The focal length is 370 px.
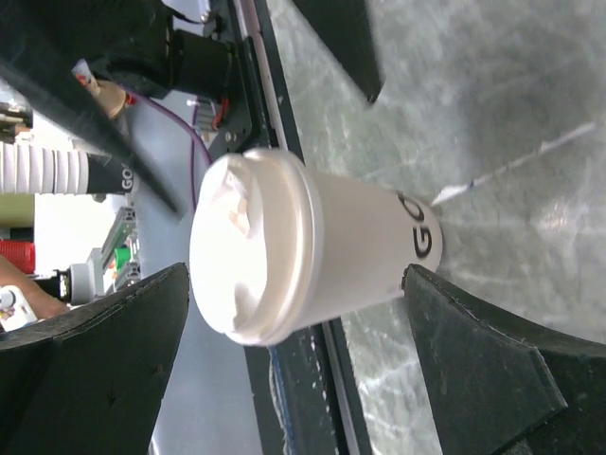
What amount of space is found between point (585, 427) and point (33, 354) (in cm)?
9.2

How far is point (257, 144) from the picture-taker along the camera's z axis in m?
0.381

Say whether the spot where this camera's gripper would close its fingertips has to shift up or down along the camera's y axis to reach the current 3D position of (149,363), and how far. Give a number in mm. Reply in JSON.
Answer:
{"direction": "down", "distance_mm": 23}

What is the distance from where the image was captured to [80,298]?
93.6 centimetres

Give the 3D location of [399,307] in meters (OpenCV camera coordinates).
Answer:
(0.058, 0.054, 0.243)

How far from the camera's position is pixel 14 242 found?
79.57 inches

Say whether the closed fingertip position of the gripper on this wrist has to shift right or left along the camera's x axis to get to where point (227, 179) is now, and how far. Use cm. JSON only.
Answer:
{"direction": "left", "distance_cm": 2.9}

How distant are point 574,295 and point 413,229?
0.077 metres

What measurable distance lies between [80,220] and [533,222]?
5.990 ft

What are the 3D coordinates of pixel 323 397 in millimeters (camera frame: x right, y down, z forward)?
(11, 139, 300)

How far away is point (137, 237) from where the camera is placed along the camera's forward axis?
760 mm

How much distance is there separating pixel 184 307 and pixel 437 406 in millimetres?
95

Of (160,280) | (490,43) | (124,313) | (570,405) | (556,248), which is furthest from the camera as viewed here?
(490,43)

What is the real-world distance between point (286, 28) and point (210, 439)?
0.482 m

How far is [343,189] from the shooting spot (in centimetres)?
16.4

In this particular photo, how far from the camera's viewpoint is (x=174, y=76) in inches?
14.73

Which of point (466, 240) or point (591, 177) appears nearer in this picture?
point (591, 177)

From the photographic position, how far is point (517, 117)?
0.186 metres

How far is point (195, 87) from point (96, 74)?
9.3 cm

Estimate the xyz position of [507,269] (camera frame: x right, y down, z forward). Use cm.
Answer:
(10.1, 2.3, 18.9)

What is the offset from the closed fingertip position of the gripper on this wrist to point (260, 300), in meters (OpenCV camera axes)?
(-0.013, 0.010, -0.011)

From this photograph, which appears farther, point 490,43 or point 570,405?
point 490,43

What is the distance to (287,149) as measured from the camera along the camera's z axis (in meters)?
0.351

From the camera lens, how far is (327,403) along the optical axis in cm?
29.6

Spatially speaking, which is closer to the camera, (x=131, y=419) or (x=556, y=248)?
(x=131, y=419)

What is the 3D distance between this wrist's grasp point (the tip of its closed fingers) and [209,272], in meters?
0.042

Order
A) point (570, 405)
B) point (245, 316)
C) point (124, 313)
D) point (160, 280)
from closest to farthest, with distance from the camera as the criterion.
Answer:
point (570, 405) → point (124, 313) → point (160, 280) → point (245, 316)
